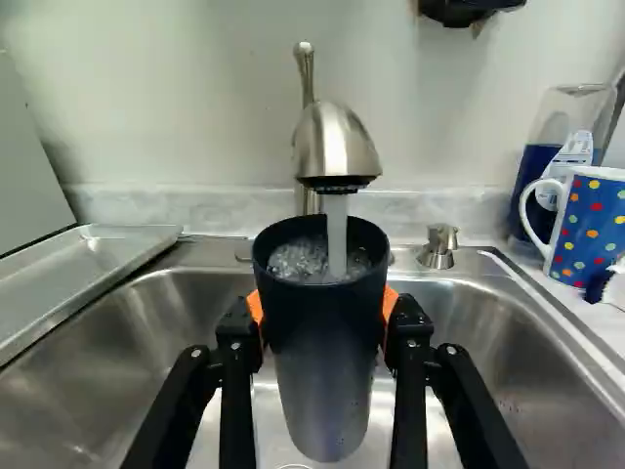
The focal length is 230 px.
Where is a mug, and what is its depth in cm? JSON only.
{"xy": [587, 241], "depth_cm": 27.9}
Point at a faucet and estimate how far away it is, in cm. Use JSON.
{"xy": [437, 253], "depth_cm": 35.2}
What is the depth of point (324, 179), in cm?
12.2
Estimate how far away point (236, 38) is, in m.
0.357
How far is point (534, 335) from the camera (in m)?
0.247
